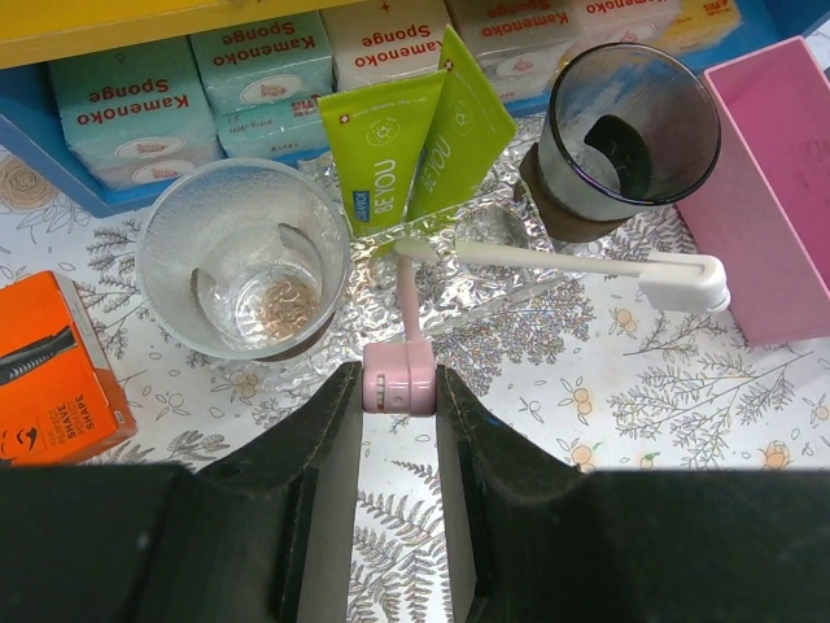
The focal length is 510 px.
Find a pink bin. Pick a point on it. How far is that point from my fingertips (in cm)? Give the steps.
Where the fingertips would meet: pixel (400, 377), depth ≈ 14.9 cm
Pink bin: pixel (759, 214), depth ≈ 29.3 cm
Ahead = object depth − fingertip depth = 29.3 − 14.9 = 14.4 cm
Right of the fingertips ≈ 20.8 cm
Down from the fingertips ≈ -7.7 cm
Total distance = √(ahead² + right² + down²) = √(14.4² + 20.8² + (-7.7)²) = 26.4 cm
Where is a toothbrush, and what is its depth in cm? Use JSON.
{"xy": [678, 282], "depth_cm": 18.5}
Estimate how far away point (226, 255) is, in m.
0.256
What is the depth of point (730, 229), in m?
0.316
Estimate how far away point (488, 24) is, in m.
0.284
